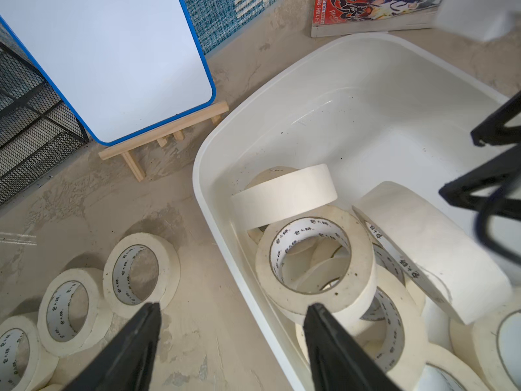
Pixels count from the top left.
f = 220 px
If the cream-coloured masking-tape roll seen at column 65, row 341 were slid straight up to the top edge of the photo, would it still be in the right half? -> no
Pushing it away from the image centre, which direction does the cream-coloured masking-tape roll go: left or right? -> left
